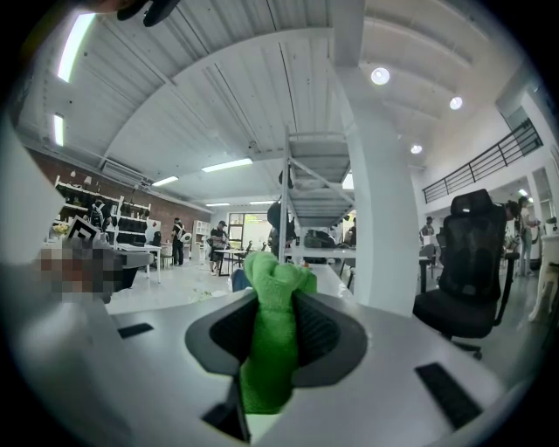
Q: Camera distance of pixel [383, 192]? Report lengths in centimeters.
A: around 49.2 cm
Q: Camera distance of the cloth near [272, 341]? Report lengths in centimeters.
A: around 7.2 cm
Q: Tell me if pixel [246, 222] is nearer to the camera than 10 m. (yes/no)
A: yes
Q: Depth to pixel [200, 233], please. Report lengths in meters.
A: around 4.551 m
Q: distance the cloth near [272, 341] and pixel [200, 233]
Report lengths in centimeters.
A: around 545.2 cm
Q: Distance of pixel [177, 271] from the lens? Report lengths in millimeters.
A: around 3149 mm
